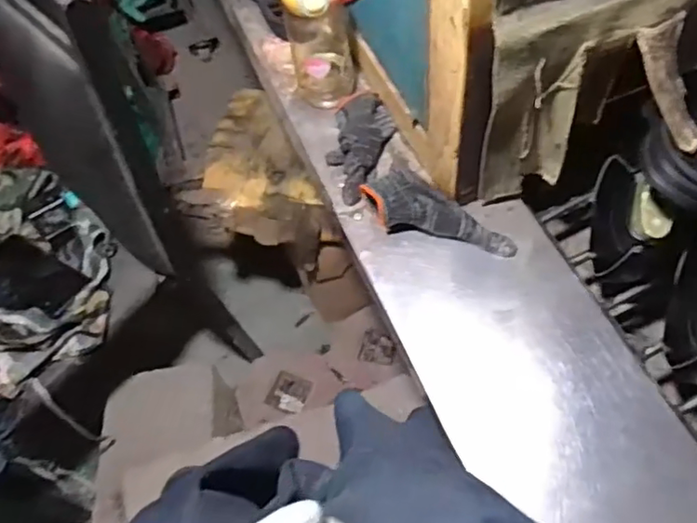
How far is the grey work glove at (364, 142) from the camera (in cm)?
73.9
